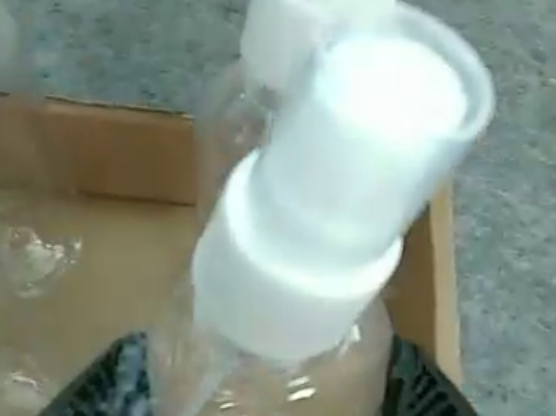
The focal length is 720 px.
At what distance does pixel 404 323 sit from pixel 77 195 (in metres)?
0.11

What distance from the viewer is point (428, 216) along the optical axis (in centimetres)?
19.0

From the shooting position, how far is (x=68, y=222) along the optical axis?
8.75 inches

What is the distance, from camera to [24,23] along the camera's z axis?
0.872 ft

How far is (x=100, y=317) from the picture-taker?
20.9 centimetres

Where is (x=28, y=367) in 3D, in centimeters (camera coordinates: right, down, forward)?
(-6.8, 4.4, 19.9)

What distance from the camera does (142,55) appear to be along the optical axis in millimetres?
261

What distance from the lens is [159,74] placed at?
257 mm

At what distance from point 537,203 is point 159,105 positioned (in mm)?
132

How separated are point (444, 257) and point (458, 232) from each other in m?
0.06

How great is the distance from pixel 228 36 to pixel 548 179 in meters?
0.12

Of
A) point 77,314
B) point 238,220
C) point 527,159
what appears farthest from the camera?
point 527,159

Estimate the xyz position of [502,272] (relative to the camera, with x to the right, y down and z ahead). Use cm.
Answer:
(7.0, 2.0, 22.6)

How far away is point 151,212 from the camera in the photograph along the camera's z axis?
227 millimetres

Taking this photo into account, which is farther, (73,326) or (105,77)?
(105,77)

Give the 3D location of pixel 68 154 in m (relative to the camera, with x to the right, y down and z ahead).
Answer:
(-0.061, -0.015, 0.211)

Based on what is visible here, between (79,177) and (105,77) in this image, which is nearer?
(79,177)

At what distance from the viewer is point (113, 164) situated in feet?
0.70

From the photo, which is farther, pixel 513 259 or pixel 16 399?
pixel 513 259

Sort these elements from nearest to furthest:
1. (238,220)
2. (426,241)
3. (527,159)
(238,220) → (426,241) → (527,159)

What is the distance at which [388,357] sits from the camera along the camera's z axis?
0.12 meters

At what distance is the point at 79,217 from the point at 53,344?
41 mm

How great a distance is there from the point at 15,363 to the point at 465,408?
0.453 ft
